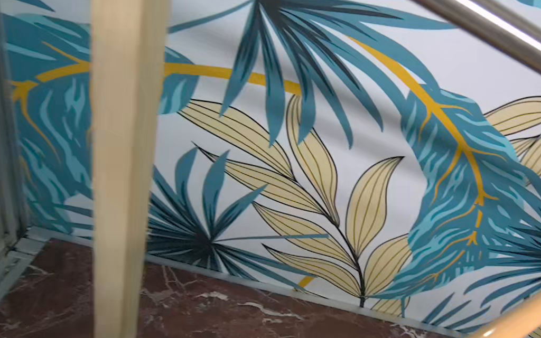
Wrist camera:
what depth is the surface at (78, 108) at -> It's 598 mm away.
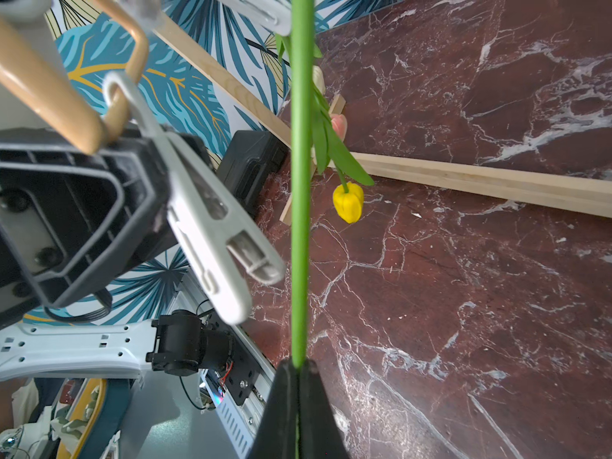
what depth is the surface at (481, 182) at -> It's 296 mm away.
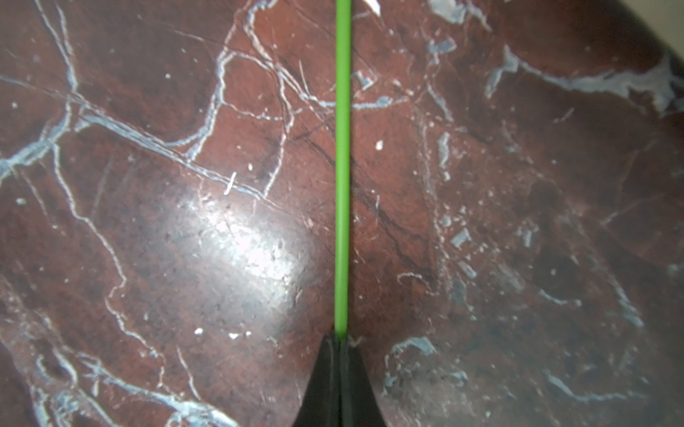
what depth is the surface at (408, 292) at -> It's 94 mm away.
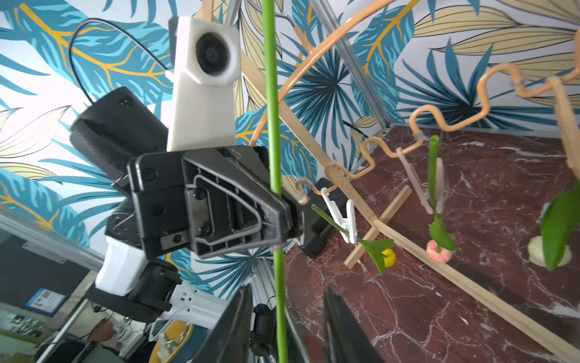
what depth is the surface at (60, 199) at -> It's 552 mm away.
